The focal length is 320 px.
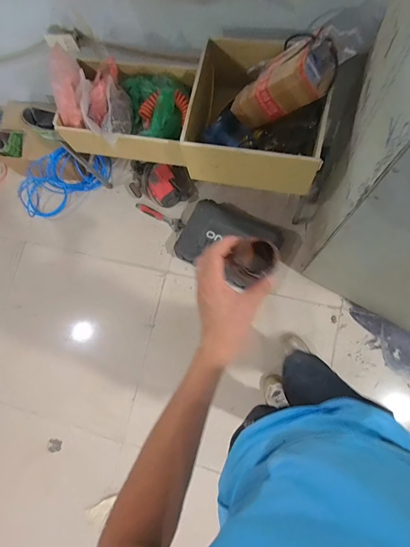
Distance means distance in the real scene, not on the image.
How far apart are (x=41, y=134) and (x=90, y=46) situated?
48.2 cm

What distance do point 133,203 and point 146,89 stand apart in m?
0.631

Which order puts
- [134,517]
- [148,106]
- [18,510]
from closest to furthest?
1. [134,517]
2. [148,106]
3. [18,510]

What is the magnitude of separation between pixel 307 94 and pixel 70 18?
86.8cm

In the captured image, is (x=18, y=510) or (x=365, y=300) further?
(x=18, y=510)

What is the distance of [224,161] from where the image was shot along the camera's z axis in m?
0.957

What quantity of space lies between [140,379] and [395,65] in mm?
1402

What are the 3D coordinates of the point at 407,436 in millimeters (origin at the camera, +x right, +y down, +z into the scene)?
(322, 259, 508)

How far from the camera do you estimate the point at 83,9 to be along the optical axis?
1.036m

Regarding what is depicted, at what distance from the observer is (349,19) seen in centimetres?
88.5

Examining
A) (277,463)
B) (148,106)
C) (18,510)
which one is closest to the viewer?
(277,463)

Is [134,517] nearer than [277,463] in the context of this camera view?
Yes

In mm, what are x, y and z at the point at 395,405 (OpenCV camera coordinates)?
(765, 532, 1286)

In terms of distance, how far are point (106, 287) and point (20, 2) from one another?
111.5 centimetres

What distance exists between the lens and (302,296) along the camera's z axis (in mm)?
1411

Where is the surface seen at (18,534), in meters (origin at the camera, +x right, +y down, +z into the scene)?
(-0.841, 1.176, 1.442)

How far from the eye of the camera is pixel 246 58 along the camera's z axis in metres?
1.012

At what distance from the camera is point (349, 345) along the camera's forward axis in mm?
1361

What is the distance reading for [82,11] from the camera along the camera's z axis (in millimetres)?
1044

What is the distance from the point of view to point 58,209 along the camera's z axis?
1.697 metres

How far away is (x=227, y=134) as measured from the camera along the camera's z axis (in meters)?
1.039

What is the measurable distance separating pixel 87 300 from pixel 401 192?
1391mm
